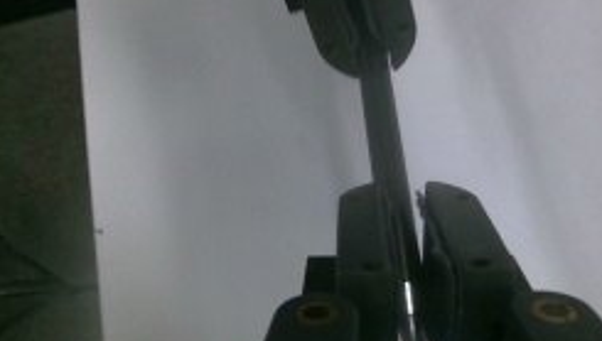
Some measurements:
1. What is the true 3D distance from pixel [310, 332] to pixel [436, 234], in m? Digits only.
0.027
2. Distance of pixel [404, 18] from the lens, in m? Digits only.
0.123
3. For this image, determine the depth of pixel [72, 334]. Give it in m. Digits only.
0.322
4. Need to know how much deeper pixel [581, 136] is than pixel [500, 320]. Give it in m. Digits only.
0.108
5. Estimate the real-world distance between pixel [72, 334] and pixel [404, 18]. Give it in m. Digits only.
0.285
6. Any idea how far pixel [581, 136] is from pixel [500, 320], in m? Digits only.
0.133
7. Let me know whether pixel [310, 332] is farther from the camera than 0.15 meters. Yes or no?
no
